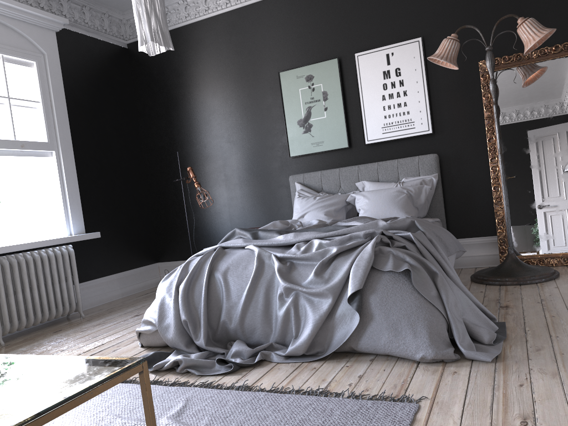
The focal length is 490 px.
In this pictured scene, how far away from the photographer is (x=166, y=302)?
11.9 feet

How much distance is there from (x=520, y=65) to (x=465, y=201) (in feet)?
4.85

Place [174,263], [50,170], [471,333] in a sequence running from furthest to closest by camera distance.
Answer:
[174,263] > [50,170] > [471,333]

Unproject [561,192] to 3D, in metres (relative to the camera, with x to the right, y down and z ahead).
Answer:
(2.76, -0.30, 4.89)

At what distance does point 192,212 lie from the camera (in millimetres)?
6914

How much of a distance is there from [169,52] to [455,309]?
5.49m

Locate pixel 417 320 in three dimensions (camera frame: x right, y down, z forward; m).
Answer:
(0.77, 0.56, 2.83)

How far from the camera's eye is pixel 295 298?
10.5ft

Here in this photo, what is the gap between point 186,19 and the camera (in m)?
6.61

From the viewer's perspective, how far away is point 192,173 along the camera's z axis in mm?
5989

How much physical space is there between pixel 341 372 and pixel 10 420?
1910 millimetres

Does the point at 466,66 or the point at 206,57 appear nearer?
the point at 466,66

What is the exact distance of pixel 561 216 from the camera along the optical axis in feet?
16.1

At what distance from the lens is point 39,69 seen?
5.56 meters

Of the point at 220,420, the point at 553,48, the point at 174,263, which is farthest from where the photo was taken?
the point at 174,263

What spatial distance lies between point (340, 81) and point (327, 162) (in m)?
0.97

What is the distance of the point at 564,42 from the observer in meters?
4.89

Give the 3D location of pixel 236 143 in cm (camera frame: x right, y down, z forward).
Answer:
(-64, -105, 652)

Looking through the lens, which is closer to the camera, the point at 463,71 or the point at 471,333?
the point at 471,333

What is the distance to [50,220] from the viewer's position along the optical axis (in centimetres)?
592

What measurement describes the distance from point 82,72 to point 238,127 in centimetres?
209

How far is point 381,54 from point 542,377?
13.7 ft
